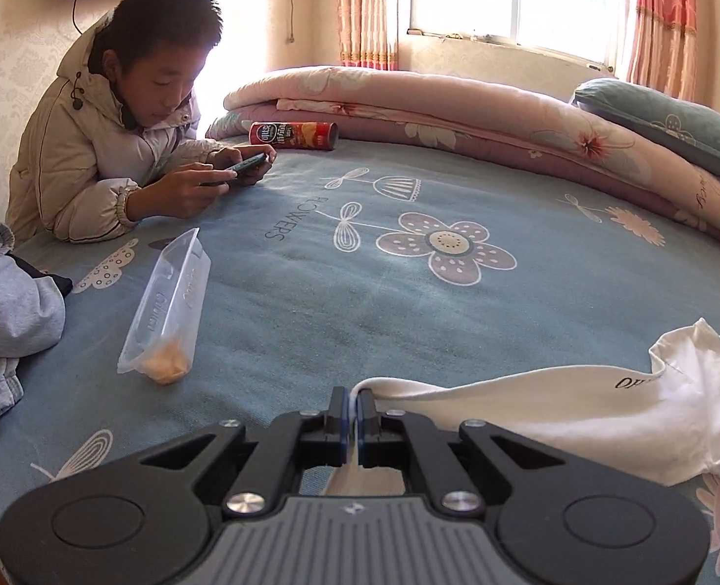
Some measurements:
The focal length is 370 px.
dist pixel (448,217) to pixel (253,209)? (in centimetres) Format: JSON Answer: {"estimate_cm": 29.1}
dist pixel (130,383) to pixel (131,312)? (in centimetres) Format: JSON Answer: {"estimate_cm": 10.8}
dist pixel (666,345) to pixel (278,470)? (in centimetres) Format: JSON Answer: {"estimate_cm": 43.1}
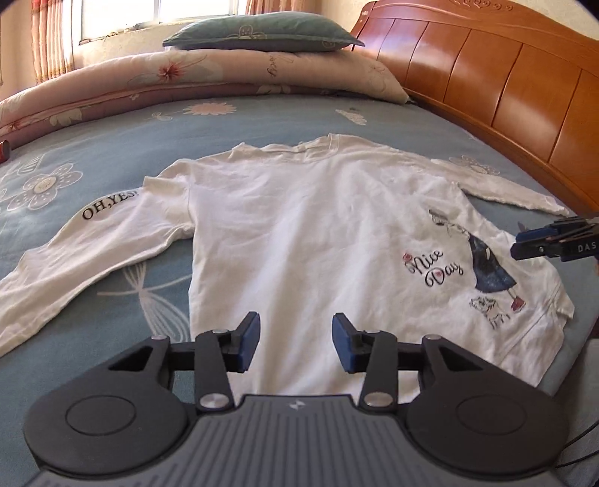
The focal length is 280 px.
dist pixel (258,73) to pixel (321,112)? (in centimetres) Format: JSON Answer: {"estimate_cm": 27.1}
dist pixel (312,211) to pixel (328,197)? (in centimetres) Format: JSON Answer: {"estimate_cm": 4.1}
dist pixel (302,45) to pixel (167,333)? (in centimetres) Format: JSON Answer: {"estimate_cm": 102.2}
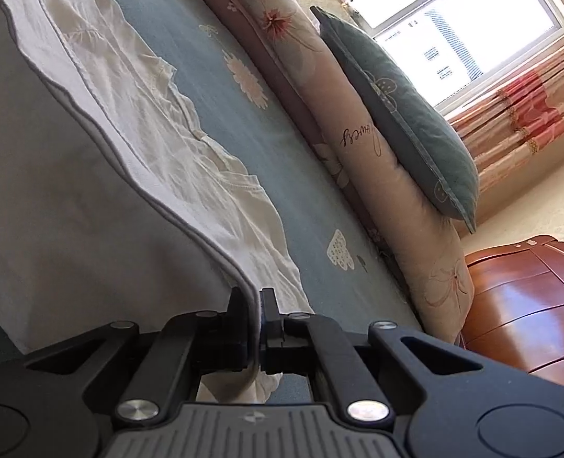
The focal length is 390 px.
dist pixel (555,193) to pixel (345,114)? (in centimetres) Format: JSON Answer: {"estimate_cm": 174.8}
dist pixel (320,216) to pixel (449,46)? (in centimetres) Format: JSON Answer: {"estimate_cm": 224.4}
dist pixel (245,38) to pixel (212,104)? (in centimetres) Format: JSON Answer: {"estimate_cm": 46.6}
